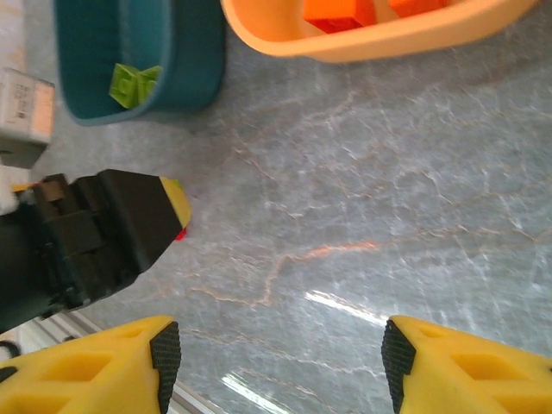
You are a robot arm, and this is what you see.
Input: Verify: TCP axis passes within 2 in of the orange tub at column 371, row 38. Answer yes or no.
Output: no
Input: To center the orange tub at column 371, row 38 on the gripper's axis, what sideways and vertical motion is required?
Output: 3.8 cm to the right and 7.4 cm up
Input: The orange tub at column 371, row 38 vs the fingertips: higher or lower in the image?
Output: higher
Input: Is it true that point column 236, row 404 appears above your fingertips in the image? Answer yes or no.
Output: no
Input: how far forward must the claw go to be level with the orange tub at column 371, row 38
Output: 8.6 cm
